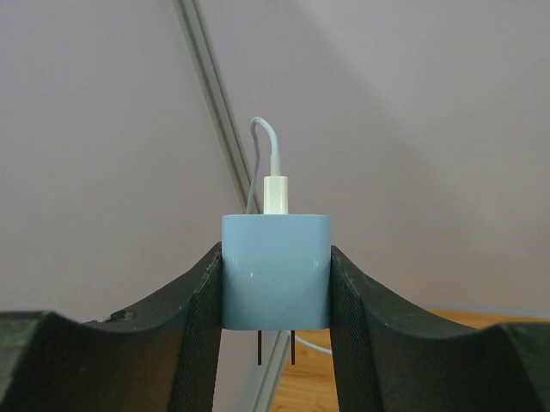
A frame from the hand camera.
- Euclidean distance pixel x=48, y=280 to pixel x=73, y=233 (cm): 5.1
- Euclidean distance pixel x=151, y=297 to pixel x=333, y=101 (cm): 51.4
- Euclidean distance pixel x=420, y=184 to pixel x=514, y=52 (cm): 22.9
- pixel x=151, y=297 distance from viewpoint (cm): 8.9
